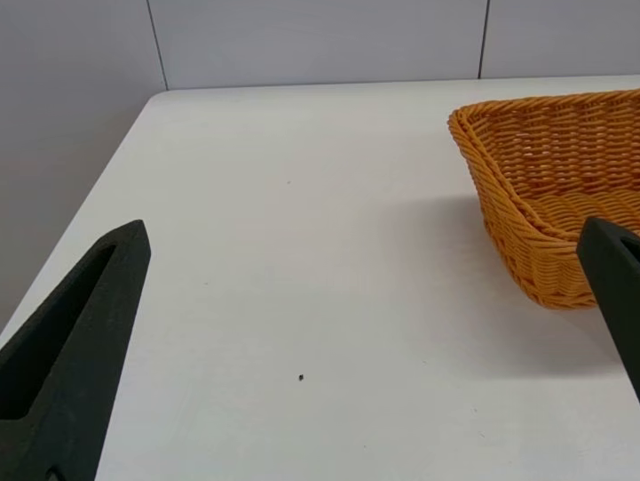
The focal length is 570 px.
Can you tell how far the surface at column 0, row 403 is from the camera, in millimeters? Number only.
79
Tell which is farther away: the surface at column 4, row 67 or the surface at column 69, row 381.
surface at column 4, row 67
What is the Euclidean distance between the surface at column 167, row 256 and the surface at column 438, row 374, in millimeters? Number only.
236
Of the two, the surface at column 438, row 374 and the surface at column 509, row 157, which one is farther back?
surface at column 509, row 157
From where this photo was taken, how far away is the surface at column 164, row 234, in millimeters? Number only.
490
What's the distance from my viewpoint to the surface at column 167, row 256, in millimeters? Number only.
467
